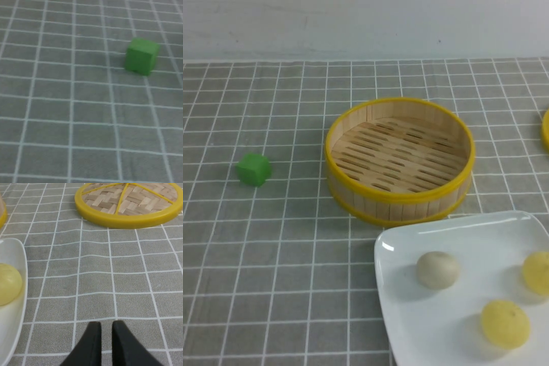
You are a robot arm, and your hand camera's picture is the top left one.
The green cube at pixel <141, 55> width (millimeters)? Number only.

40

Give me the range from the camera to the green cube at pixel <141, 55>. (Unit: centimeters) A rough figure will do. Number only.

41

